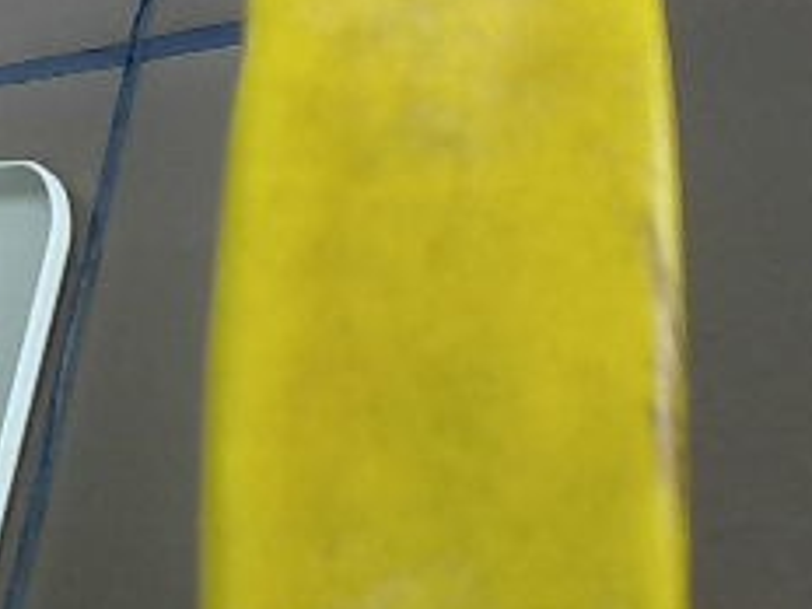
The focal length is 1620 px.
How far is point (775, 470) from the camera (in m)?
0.393
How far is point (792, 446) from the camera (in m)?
0.392
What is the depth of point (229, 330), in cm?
12.8
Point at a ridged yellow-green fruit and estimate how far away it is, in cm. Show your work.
Position in the image: (442, 390)
Opposite edges: (222, 262), (677, 262)
Size in the image = 677 - 222 = 455 px
Real size ≈ 3.5 cm
Depth = focal length * real size / size in the image = 1620 * 3.5 / 455 = 12.5 cm
